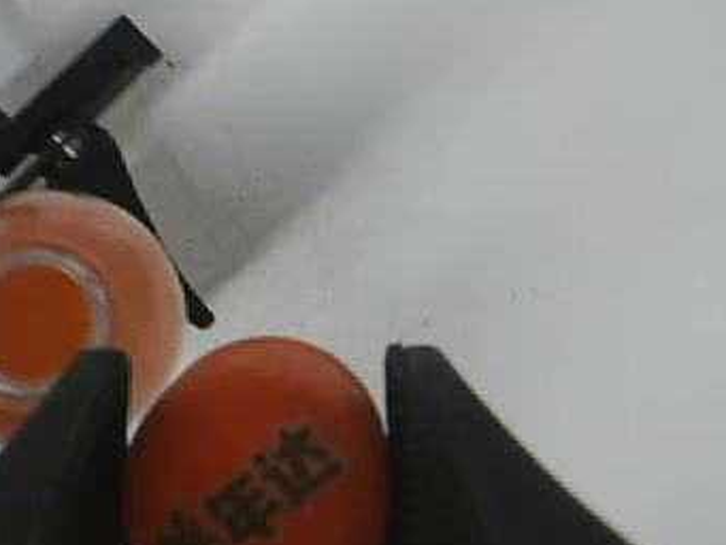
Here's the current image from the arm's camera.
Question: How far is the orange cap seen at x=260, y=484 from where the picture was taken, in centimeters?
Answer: It's 10.5 centimeters away.

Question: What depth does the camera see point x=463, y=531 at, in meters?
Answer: The depth is 0.085 meters.

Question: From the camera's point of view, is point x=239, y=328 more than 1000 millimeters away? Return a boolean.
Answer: false

